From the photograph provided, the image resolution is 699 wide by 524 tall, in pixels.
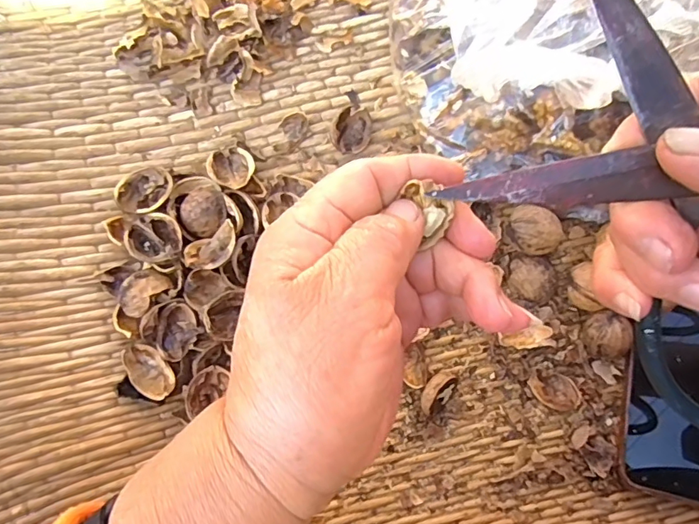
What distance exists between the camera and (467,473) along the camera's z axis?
313 millimetres

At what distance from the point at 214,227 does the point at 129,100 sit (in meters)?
0.115

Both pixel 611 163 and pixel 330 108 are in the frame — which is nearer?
pixel 611 163

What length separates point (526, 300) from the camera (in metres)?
0.330

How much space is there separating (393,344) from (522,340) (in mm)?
207

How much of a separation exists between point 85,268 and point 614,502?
1.155ft

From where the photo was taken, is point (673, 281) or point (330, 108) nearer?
point (673, 281)

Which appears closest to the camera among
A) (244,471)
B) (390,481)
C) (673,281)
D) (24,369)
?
(244,471)

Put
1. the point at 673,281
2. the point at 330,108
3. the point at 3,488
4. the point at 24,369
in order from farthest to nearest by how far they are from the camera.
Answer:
1. the point at 330,108
2. the point at 24,369
3. the point at 3,488
4. the point at 673,281

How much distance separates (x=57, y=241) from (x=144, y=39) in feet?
0.497

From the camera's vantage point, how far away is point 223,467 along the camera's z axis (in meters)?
0.140

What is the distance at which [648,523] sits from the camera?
29.3 cm

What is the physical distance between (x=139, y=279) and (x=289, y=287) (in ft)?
0.600

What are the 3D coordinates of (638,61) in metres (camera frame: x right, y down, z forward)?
(0.094, -0.065, 0.161)

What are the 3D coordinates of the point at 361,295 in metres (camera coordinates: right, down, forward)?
(0.004, 0.010, 0.147)

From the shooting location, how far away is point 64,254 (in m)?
0.295

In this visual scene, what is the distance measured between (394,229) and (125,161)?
0.775ft

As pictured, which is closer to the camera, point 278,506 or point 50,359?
point 278,506

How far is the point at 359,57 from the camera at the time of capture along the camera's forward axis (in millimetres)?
355

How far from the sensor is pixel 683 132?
6.08 inches

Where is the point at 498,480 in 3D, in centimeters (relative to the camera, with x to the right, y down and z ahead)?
(9.4, 13.8, 31.1)

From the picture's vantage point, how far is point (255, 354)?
0.473ft

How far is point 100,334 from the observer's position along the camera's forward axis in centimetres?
29.3
